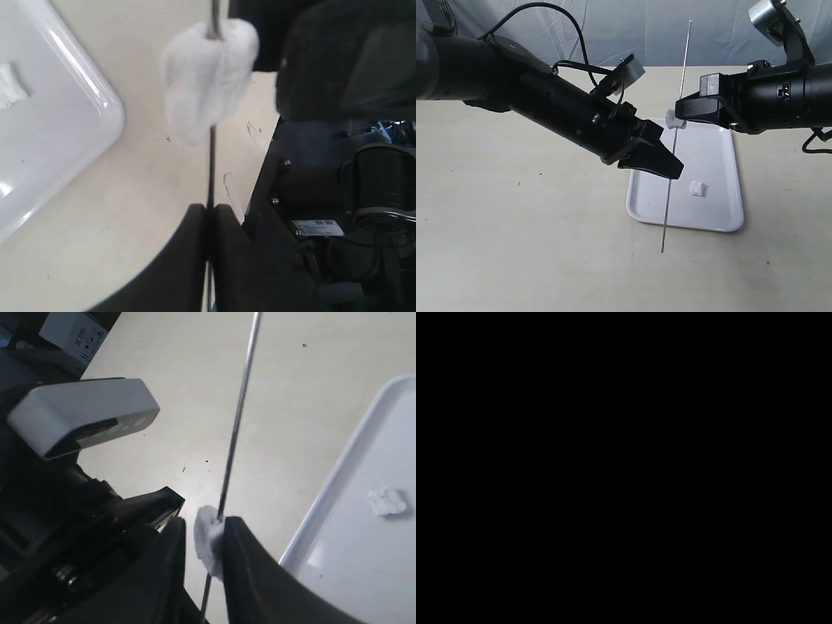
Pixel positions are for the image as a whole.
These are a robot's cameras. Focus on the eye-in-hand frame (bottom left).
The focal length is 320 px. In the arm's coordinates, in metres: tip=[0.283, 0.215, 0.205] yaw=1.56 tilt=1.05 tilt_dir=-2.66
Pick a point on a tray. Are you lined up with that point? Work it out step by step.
Tray: at (364, 559)
Spot straight below the gripper: (367, 595)
Gap right in the picture ≈ 0.004 m
Gap up in the picture ≈ 0.029 m
Picture right, in the arm's axes = (cos(yaw), sin(yaw)) = (cos(1.56), sin(1.56)) = (0.011, 1.000)
Picture up, in the arm's axes = (-sin(yaw), cos(yaw)) = (-1.000, 0.011)
Move = gap right * picture right + gap up * picture up = 0.004 * (0.011, 1.000) + 0.029 * (-1.000, 0.011) = (-0.029, 0.004) m
Goal = tip + move = (0.283, 0.215) + (-0.029, 0.004) = (0.254, 0.219) m
Length of the move = sqrt((-0.029)^2 + 0.004^2) = 0.029 m
Lined up (within 0.02 m)? 0.029 >= 0.02, so no
